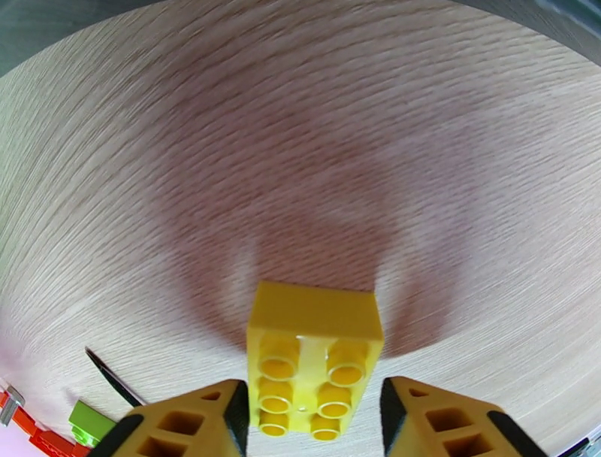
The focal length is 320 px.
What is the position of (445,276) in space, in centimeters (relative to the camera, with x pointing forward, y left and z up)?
(8.3, -3.8, -1.1)

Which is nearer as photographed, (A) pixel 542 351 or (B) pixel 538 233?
(B) pixel 538 233

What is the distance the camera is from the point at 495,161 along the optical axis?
0.068 meters

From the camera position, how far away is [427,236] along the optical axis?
7.8cm

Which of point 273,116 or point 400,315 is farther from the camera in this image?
point 400,315

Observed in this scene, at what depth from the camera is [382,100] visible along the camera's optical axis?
0.063 metres

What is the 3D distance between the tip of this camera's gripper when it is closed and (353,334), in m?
0.033

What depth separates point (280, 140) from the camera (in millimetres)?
69

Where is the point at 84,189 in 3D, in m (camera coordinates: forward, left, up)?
(0.074, 0.067, 0.014)

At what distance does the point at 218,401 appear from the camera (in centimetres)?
7.3

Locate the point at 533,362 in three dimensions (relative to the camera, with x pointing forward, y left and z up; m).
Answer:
(0.104, -0.098, -0.056)

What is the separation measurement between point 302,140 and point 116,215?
5.7 cm

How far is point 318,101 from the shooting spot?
0.211ft

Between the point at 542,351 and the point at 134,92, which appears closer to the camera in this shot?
the point at 134,92

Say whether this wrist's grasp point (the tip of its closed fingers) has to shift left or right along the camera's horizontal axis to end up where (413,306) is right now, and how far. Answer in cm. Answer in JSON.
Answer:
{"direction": "right", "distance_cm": 2.8}

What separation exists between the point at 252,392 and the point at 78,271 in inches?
2.91

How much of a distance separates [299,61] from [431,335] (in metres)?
0.088

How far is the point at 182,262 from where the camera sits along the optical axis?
0.084 metres

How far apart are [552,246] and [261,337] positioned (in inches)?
3.60

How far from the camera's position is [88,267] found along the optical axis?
8.7 cm

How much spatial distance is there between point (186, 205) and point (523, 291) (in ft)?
0.348

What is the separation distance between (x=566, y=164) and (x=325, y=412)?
3.91 inches

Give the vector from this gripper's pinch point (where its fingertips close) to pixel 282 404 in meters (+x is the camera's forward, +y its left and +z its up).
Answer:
(-0.012, 0.010, 0.003)

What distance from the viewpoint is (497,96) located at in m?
0.060

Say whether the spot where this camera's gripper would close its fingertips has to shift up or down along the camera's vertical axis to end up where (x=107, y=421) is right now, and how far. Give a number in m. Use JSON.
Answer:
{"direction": "down", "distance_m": 0.068}
